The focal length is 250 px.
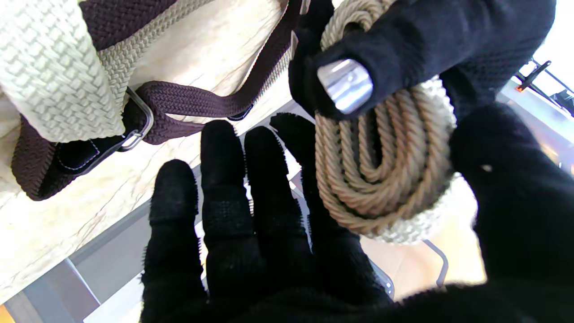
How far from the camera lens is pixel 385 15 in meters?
0.077

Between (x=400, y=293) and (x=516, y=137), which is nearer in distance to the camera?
(x=516, y=137)

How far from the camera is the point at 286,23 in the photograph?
0.978 ft

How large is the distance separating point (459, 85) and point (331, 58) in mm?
64

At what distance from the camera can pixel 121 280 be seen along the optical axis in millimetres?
333

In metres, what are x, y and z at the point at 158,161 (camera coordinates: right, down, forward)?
(-0.173, 0.000, 0.330)

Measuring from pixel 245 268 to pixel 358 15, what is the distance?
4.41 inches

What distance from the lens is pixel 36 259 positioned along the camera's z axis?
281mm

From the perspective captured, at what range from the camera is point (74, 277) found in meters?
0.324

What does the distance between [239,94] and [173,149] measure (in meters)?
0.117

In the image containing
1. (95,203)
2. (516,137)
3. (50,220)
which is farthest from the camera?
(95,203)

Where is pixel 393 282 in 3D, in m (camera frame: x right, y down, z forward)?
(0.181, 0.206, 0.414)

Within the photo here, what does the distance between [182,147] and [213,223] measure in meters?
0.290

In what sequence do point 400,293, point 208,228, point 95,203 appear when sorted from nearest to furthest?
point 208,228 → point 95,203 → point 400,293

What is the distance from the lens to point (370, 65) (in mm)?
67

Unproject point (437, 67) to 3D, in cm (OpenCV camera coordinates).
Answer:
(4.7, -3.0, 7.7)

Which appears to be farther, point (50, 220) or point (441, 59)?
point (50, 220)

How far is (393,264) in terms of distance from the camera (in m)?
0.431

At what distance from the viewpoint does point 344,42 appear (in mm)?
68

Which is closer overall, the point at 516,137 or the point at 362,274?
the point at 516,137

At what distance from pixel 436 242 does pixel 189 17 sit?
546 millimetres

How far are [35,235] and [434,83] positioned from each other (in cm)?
36.7

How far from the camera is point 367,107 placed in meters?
0.074
